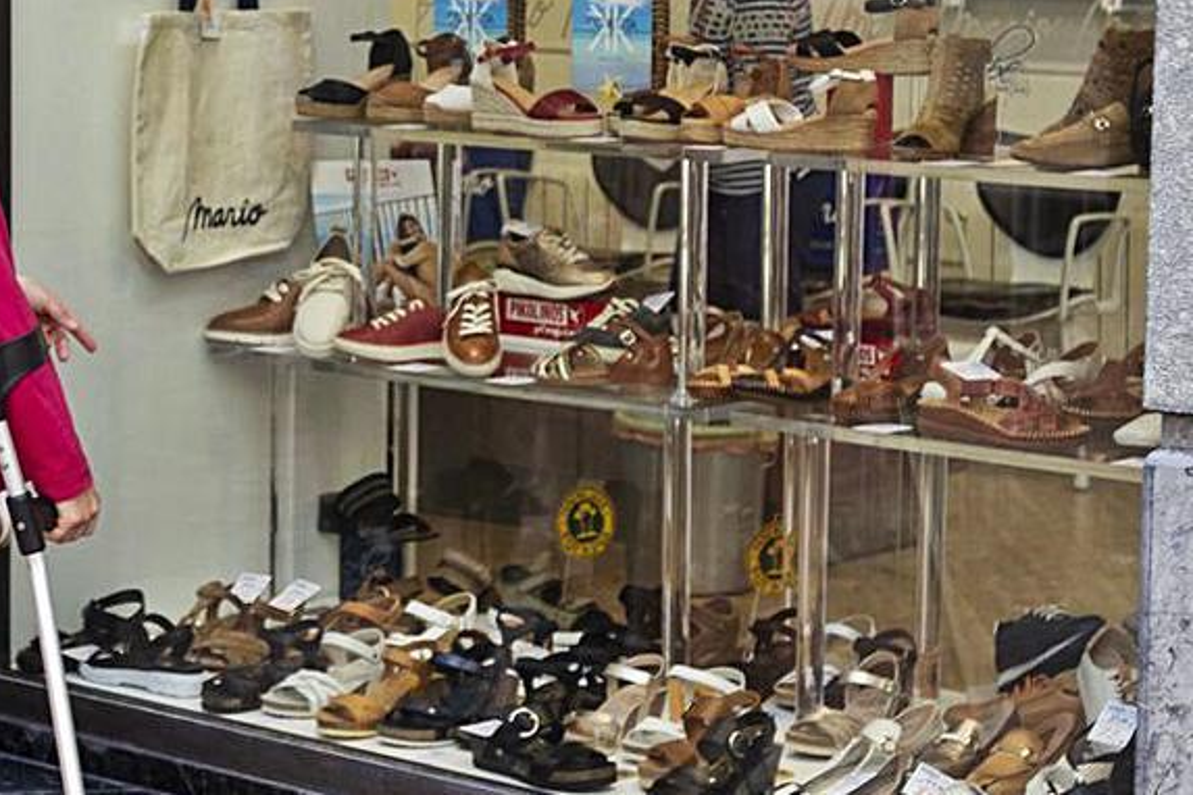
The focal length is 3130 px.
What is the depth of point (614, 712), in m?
5.711
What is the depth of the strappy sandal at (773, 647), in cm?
576.6
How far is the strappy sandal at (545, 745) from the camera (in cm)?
555.1
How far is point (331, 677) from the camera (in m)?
6.020
